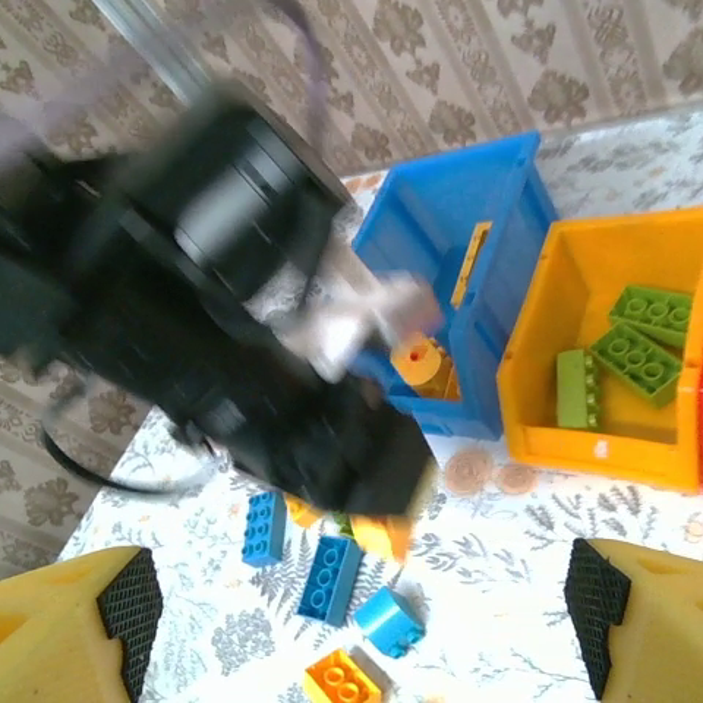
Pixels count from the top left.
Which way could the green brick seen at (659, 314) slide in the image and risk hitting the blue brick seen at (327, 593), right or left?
left
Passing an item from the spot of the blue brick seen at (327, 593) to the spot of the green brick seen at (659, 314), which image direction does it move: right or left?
right
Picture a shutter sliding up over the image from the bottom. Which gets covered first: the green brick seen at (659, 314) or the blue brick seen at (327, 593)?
the blue brick
